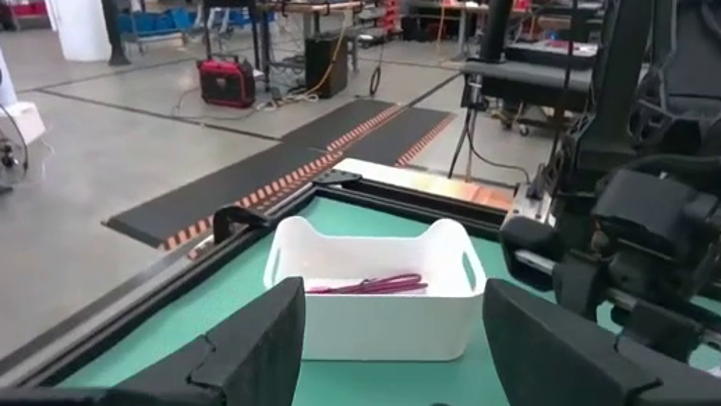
Prompt: what depth is the point at (x=512, y=60) at
a: 1.03 m
b: 0.53 m
c: 2.02 m
d: 3.96 m
Response: a

Prompt: Please report the distance between the lens and the point at (x=403, y=70).
a: 3.34 m
b: 5.16 m
Response: b

Prompt: From where this photo was taken, how far away is the point at (x=303, y=179)?
a: 2.67 m
b: 1.16 m
c: 4.05 m
d: 1.76 m
Response: a

Prompt: What is the Euclidean distance between the point at (x=470, y=81) and the point at (x=303, y=179)?
a: 2.98 m
b: 0.61 m
c: 1.03 m
d: 1.76 m
Response: d

Prompt: When you look at this photo, can you tell me which of the two, the point at (x=470, y=81) or the point at (x=50, y=165), is positioned farther away from the camera that took it?
a: the point at (x=470, y=81)
b: the point at (x=50, y=165)
Response: b

